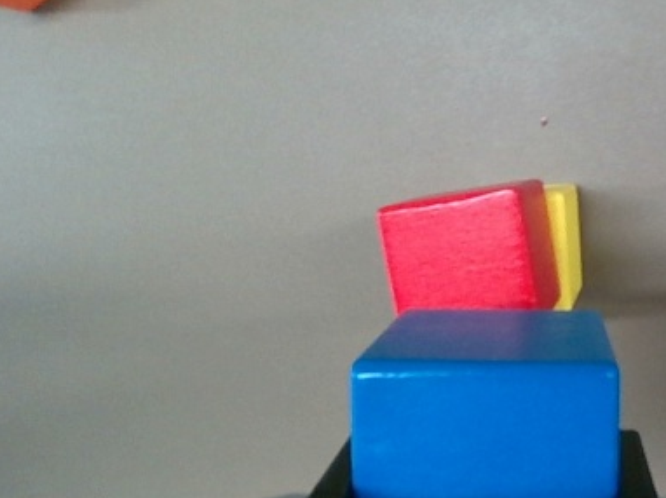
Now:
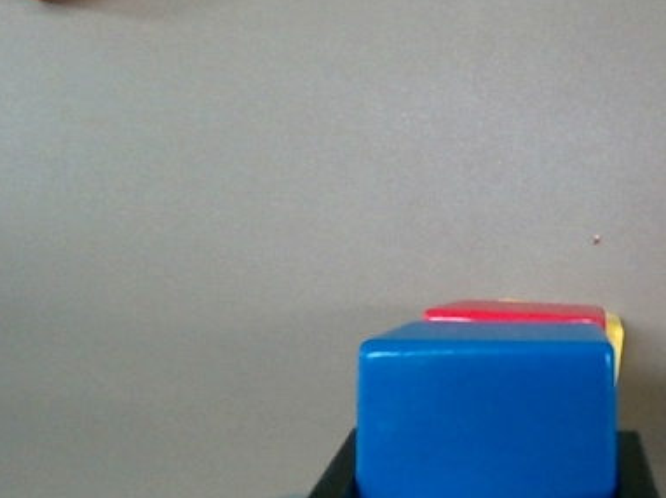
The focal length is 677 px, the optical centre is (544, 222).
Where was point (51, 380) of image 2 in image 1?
[135, 327]
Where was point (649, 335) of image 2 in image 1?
[603, 194]
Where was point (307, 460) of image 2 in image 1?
[348, 352]
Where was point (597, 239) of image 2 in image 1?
[545, 121]
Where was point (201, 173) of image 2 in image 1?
[203, 134]
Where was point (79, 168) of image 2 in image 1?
[105, 151]
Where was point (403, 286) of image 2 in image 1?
[391, 195]
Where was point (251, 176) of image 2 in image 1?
[244, 128]
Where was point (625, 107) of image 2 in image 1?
out of view
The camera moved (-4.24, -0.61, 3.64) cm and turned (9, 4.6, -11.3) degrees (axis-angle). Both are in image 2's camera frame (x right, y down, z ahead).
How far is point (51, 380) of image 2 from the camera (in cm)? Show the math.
Same point in image 1: (135, 327)
Lens distortion: too large to triangulate
Estimated depth ≈ 29.7 cm
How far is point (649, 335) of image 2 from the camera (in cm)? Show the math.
Same point in image 1: (603, 194)
Lens distortion: small
With the camera's turn undone = (603, 194) rotated by (-9, -4.6, 11.3) degrees = (543, 307)
Disparity in x = 543 - 649 = -106 px
Pixels from centre = 543 - 544 = -1 px
Depth = (focal length * move right - pixels from centre * move ahead) / disparity = (677 * (-4.24) - (-1) * 3.64) / (-106) = (-2870.48 - (-3.64)) / (-106) = -2866.84 / (-106) = 27.0 cm
